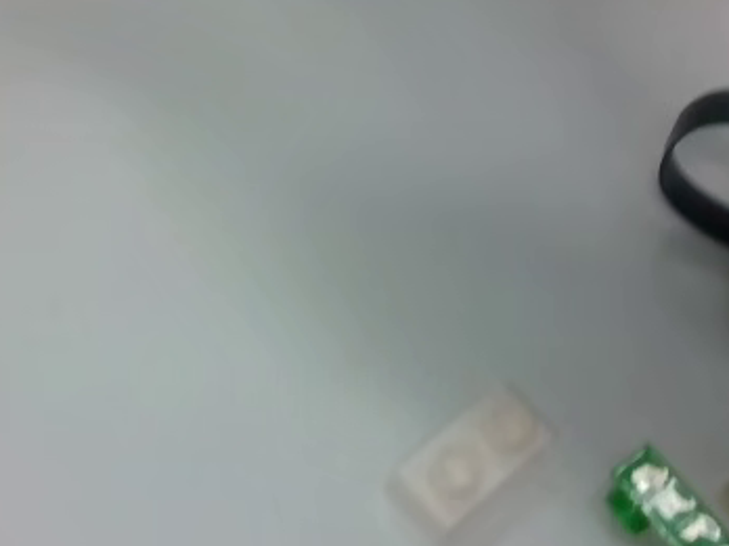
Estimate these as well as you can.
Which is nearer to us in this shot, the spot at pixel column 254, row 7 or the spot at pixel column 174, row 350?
the spot at pixel column 174, row 350

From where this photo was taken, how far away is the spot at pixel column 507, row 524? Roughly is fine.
approx. 10 in

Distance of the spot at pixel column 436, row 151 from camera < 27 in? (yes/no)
yes

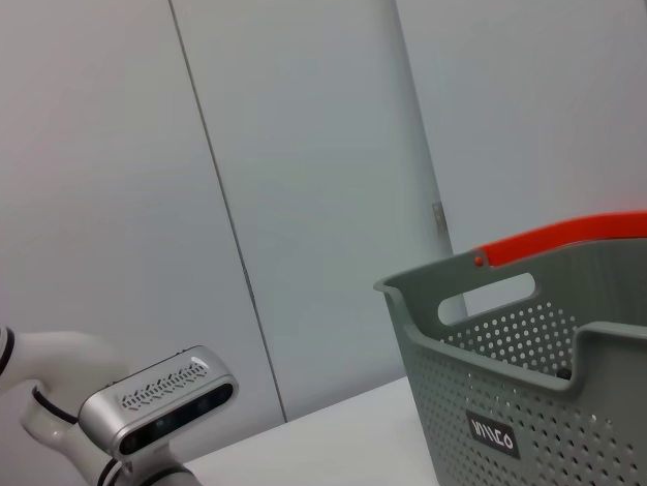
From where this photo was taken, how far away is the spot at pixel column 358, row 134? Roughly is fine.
approx. 35 in

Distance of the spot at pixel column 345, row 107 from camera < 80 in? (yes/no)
yes

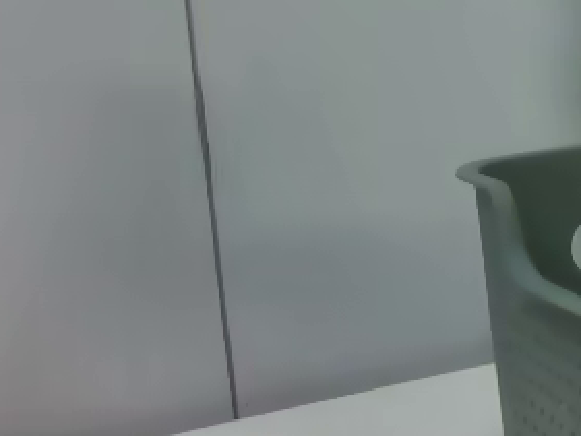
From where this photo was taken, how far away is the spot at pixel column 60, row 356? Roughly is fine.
approx. 34 in

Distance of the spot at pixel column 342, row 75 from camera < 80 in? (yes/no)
yes

